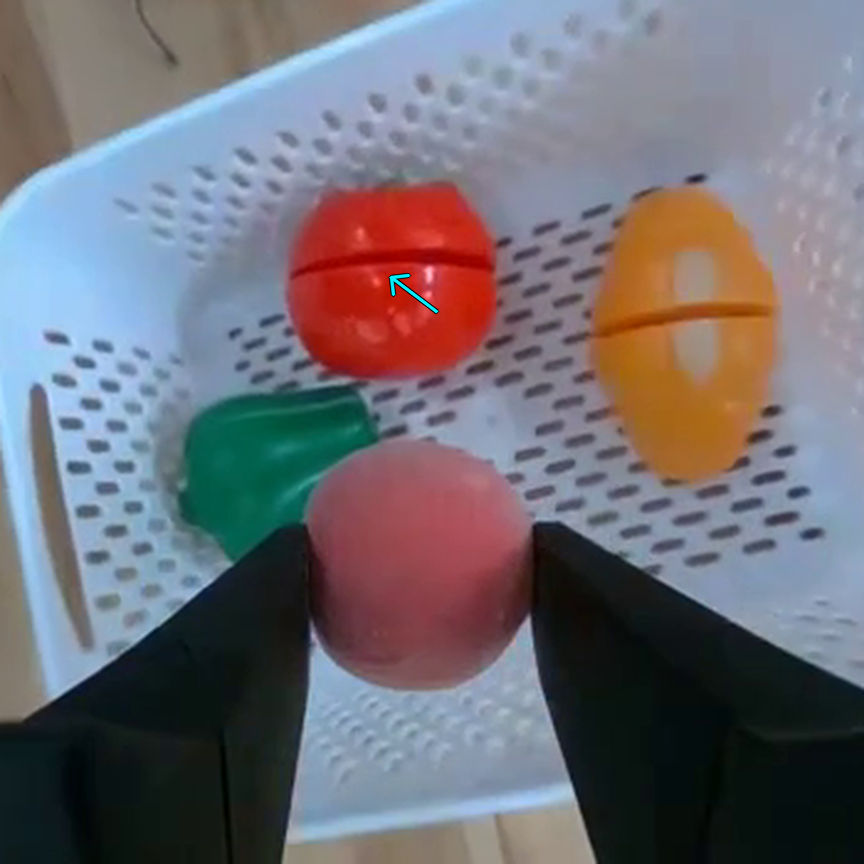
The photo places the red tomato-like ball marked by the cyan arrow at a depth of 0.190 metres.
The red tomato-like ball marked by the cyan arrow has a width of 0.052 metres.
